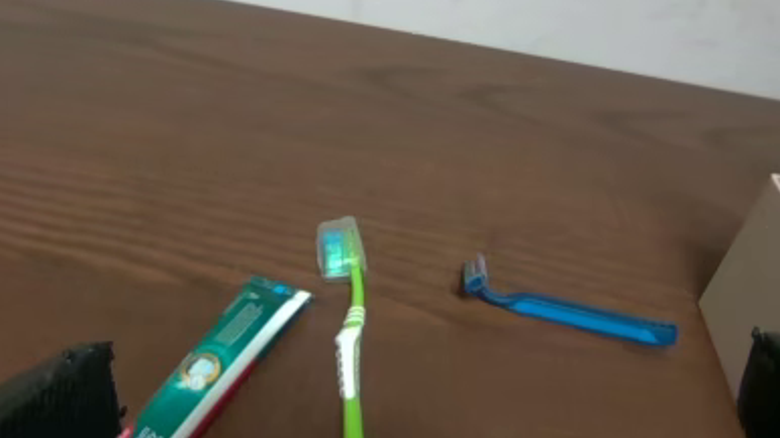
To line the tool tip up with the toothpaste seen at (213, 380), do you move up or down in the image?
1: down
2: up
1
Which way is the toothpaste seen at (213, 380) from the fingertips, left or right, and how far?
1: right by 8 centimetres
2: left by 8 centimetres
2
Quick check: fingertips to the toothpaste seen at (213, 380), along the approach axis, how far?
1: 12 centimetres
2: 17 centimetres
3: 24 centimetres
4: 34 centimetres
1
